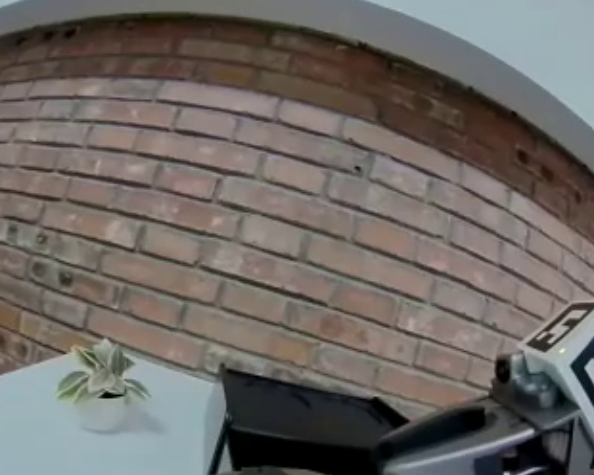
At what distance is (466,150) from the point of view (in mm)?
567

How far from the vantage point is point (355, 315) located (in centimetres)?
48.7

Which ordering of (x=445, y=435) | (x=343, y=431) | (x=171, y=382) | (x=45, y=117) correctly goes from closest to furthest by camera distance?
(x=445, y=435) < (x=343, y=431) < (x=171, y=382) < (x=45, y=117)

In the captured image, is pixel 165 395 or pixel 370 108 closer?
pixel 165 395

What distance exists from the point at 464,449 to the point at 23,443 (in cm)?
34.8

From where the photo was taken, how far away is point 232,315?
47.0 centimetres

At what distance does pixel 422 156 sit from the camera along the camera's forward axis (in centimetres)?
55.4

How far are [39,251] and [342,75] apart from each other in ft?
2.293

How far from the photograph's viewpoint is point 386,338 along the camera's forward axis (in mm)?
484

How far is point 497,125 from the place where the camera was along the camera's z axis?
1.927 ft

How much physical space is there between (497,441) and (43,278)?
0.714 meters

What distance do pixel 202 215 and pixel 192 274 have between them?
10.6cm

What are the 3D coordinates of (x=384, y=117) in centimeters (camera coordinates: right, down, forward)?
(16.7, -23.2, 56.2)

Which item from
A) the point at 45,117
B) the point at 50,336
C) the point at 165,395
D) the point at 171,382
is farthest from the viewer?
the point at 45,117

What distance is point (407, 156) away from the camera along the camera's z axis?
21.69 inches

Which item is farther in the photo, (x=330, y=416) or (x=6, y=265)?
(x=6, y=265)

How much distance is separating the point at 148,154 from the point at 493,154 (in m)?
0.680

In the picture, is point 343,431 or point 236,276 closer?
point 343,431

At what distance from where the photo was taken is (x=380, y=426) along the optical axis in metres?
0.300

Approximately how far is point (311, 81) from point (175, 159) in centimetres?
29.8

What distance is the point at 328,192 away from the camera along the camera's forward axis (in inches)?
20.65

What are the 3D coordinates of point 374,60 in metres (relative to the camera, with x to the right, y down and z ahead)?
(0.162, -0.369, 0.586)

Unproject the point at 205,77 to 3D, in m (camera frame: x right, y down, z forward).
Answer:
(-0.169, -0.326, 0.553)
